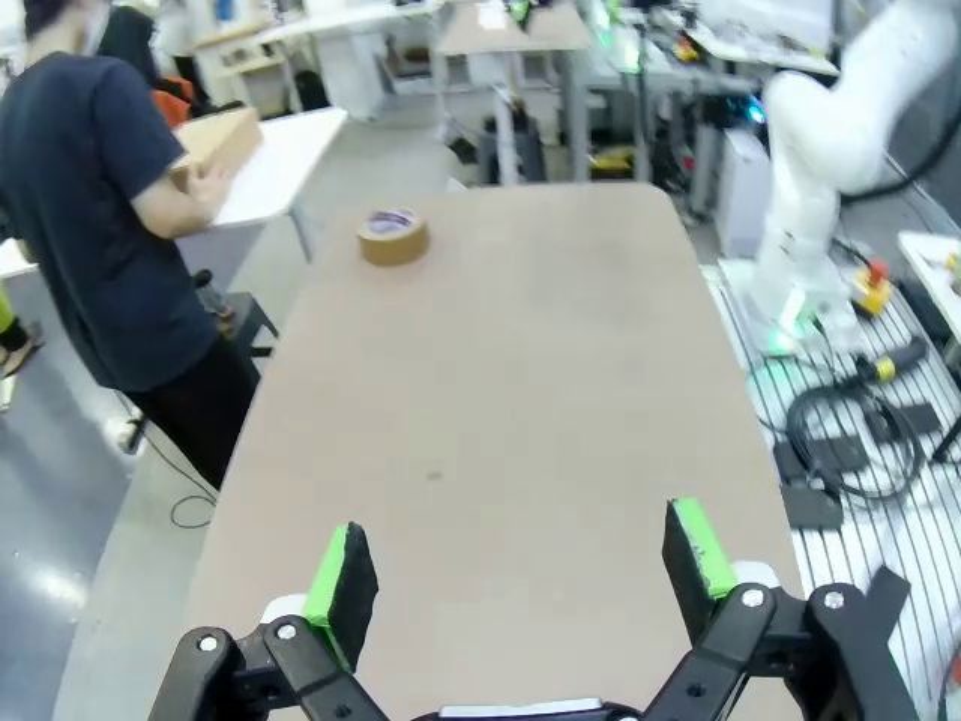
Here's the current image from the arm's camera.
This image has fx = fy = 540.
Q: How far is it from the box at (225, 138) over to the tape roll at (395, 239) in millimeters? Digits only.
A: 692
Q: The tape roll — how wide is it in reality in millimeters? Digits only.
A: 103
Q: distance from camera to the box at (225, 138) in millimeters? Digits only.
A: 1125
